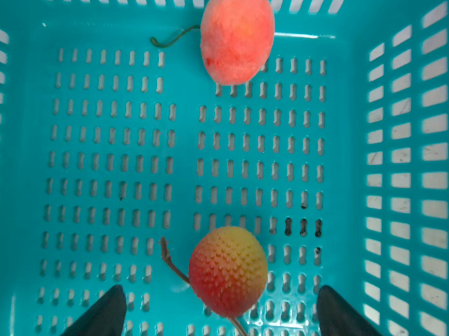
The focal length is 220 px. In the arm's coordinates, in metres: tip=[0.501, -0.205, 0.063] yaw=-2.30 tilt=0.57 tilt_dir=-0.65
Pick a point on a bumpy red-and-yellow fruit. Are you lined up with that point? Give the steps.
Bumpy red-and-yellow fruit: pixel (228, 261)
Spot straight below the gripper: (222, 296)
Gap right in the picture ≈ 0.004 m
Gap up in the picture ≈ 0.014 m
Picture right, in the arm's axes = (cos(yaw), sin(yaw)) = (cos(-2.30), sin(-2.30)) = (-0.666, -0.746)
Picture up, in the arm's axes = (-sin(yaw), cos(yaw)) = (0.746, -0.666)
Move = gap right · picture right + gap up · picture up = 0.004 · (-0.666, -0.746) + 0.014 · (0.746, -0.666) = (0.008, -0.012) m
Goal = tip + move = (0.501, -0.205) + (0.008, -0.012) = (0.509, -0.217) m
Distance to move = √(0.008² + (-0.012)²) = 0.014 m
Lined up (within 0.02 m)? 0.014 < 0.02, so yes
